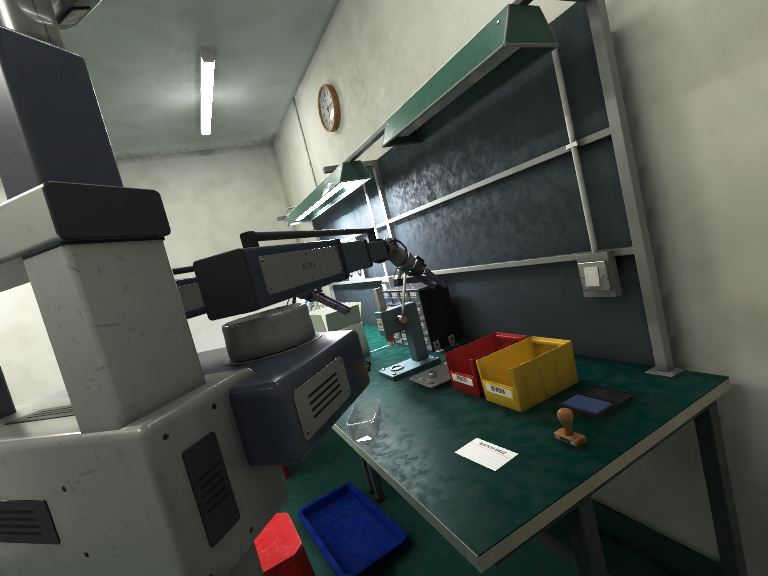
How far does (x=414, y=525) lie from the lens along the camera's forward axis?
178.8 cm

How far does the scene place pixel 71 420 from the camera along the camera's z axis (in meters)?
0.409

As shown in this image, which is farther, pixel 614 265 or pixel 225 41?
pixel 225 41

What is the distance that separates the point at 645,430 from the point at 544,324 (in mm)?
609

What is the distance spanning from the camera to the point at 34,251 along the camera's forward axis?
33.1 cm

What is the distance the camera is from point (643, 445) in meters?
0.797

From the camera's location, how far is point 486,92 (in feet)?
3.772

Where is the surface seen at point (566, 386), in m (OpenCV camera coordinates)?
(0.515, 0.278, 1.095)

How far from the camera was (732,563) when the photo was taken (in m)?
1.007

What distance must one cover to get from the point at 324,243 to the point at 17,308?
393.0cm

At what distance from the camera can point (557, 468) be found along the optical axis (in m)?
0.770

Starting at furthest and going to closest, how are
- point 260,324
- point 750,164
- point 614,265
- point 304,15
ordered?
point 304,15 > point 614,265 > point 750,164 > point 260,324

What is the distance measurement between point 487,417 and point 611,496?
0.802 m

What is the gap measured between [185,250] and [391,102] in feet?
9.083

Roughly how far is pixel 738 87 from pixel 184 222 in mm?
4072

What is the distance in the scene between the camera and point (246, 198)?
4099 mm

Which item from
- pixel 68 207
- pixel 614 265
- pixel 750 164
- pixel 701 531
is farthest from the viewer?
pixel 701 531

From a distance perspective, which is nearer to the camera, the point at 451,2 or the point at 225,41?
the point at 451,2

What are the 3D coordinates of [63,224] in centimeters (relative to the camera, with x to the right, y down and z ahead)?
(-26.0, -5.1, 31.4)

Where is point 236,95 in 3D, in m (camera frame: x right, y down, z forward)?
(-1.140, -1.488, 3.000)

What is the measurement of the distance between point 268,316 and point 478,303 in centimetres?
130.5

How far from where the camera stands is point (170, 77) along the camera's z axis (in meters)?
2.546

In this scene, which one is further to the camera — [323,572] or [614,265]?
[323,572]
